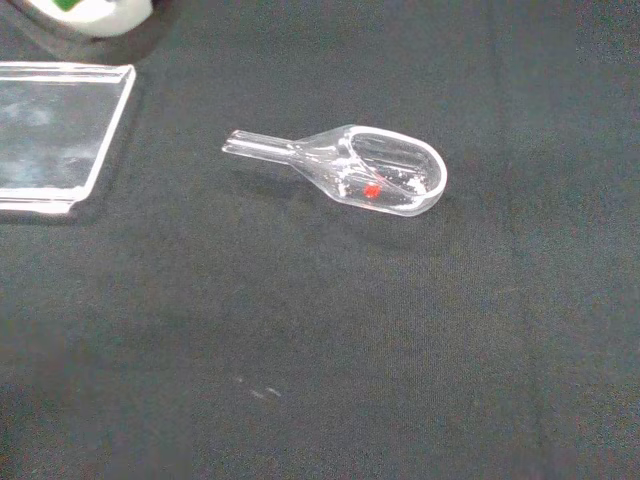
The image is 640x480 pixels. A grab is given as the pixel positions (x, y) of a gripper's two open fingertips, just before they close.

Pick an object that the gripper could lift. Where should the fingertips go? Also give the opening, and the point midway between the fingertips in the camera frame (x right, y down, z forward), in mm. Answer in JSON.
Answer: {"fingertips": [[314, 125], [320, 219]], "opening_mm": 60, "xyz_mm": [-3, -34, 289]}

